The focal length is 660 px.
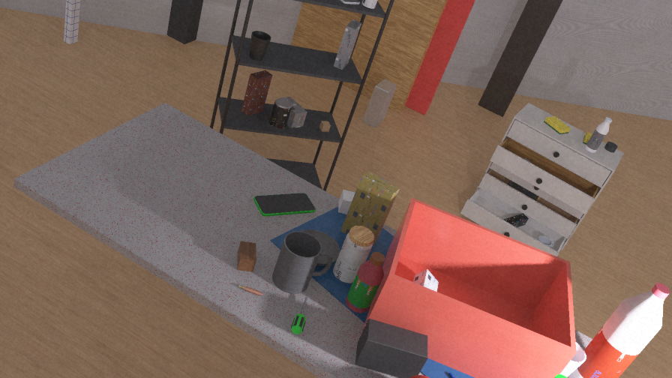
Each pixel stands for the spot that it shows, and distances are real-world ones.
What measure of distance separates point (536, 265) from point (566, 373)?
0.256m

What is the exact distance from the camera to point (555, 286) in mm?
1562

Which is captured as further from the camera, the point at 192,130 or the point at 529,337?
the point at 192,130

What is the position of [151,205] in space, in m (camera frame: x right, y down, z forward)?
(-0.432, 0.039, 1.550)

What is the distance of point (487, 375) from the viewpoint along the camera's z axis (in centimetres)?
140.4

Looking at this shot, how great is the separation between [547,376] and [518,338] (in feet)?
0.369

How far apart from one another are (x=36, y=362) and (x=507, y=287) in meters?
1.374

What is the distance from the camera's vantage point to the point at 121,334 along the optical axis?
6.962ft

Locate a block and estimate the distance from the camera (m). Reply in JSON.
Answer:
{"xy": [246, 256], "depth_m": 1.456}

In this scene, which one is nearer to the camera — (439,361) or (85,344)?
(439,361)

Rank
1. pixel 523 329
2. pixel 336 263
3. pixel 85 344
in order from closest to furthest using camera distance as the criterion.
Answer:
1. pixel 523 329
2. pixel 336 263
3. pixel 85 344

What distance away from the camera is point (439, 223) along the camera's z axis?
158.5 centimetres

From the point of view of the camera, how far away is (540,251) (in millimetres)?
1558

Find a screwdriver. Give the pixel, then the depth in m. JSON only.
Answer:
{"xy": [299, 321], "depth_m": 1.369}

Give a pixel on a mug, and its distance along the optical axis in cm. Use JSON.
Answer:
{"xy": [297, 268], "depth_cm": 141.3}

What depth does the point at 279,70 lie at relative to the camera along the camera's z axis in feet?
8.468

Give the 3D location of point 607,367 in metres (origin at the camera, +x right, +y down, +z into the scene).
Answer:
(0.578, 0.380, 1.414)

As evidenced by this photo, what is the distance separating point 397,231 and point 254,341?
0.891 m

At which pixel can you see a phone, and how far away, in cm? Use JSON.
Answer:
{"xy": [283, 204], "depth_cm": 168.7}

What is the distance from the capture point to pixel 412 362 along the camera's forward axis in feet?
4.345

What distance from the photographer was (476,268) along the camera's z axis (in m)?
1.624
